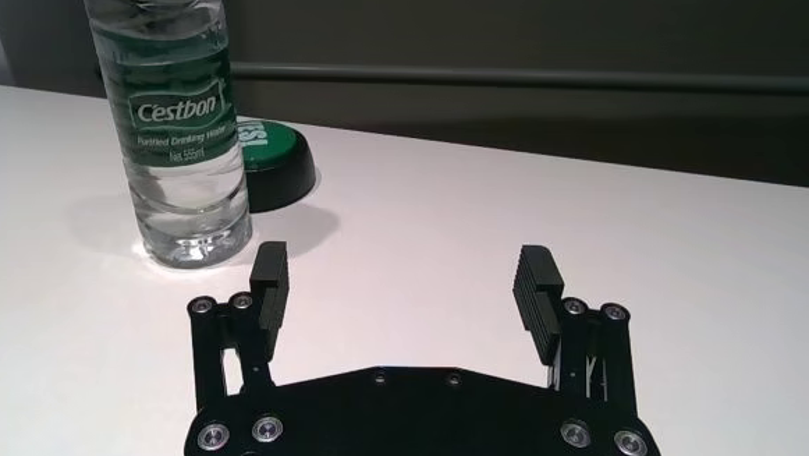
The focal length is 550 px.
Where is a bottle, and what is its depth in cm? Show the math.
Position in the image: (155, 7)
Edge pixels: (102, 70), (227, 40)
Span in the image = √((227 - 102)² + (70 - 40)²) = 129 px
Real span ≈ 6.0 cm
Depth = focal length × real span / span in the image = 550 × 6.0 / 129 = 25.6 cm
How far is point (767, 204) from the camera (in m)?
0.368
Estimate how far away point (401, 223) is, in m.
0.352
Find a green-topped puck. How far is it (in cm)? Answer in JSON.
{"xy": [277, 161], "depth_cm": 36.4}
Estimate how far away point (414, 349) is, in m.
0.259
